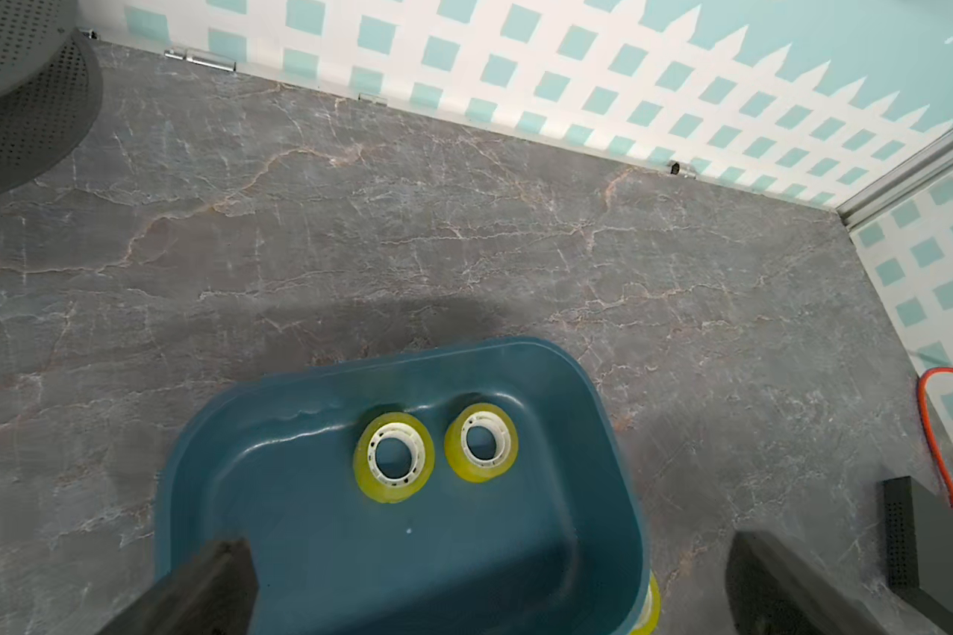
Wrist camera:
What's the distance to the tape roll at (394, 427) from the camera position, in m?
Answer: 0.316
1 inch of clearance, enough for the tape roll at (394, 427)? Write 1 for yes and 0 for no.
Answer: 0
